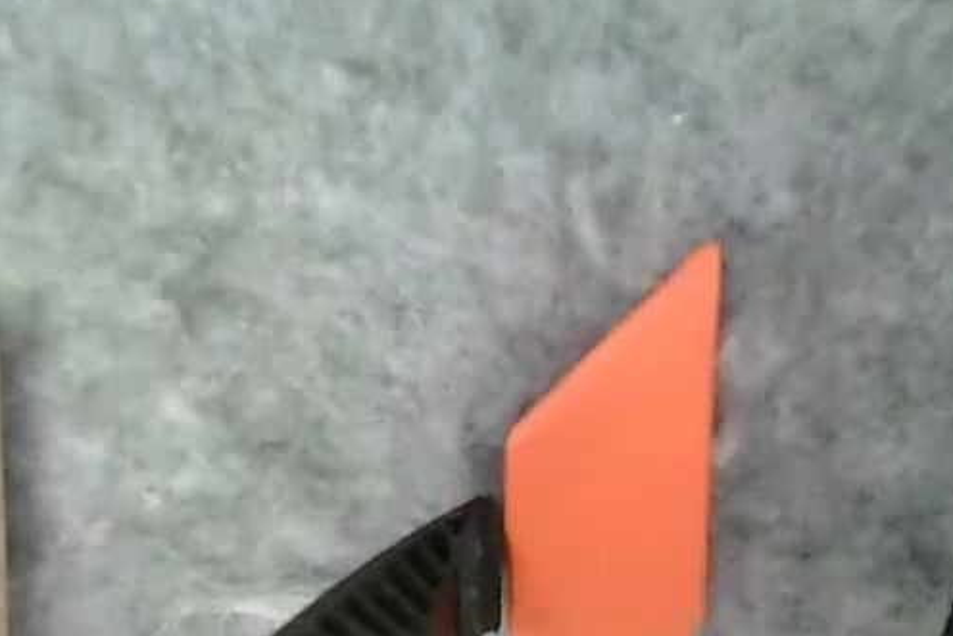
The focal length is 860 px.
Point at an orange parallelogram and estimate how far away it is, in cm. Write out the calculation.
Pixel: (619, 508)
Opposite edges: (504, 506), (709, 515)
Apparent span = √((709 − 504)² + (515 − 506)²) = 205 px
Physical span ≈ 2.7 cm
Depth = focal length × physical span ÷ apparent span = 860 × 2.7 ÷ 205 = 11.3 cm
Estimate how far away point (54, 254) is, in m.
0.11
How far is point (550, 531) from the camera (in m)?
0.11
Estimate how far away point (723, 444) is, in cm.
11.6
